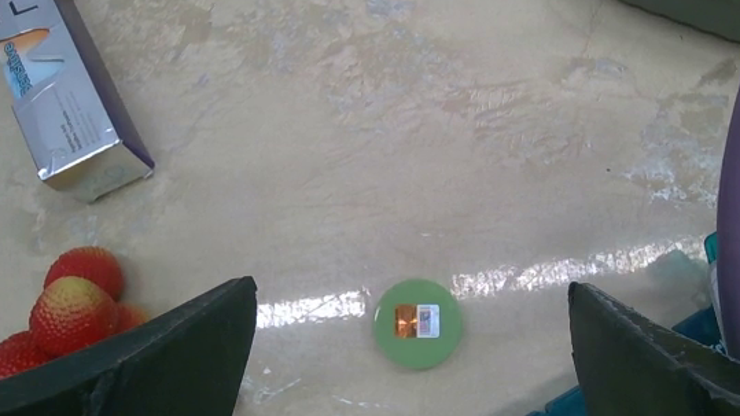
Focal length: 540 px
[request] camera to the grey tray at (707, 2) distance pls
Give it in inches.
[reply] 12.8in.
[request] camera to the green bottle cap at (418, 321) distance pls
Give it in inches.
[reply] 11.6in.
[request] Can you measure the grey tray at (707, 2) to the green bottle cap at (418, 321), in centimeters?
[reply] 26.0cm.
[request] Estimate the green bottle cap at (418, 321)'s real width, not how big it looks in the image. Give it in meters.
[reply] 0.048m.
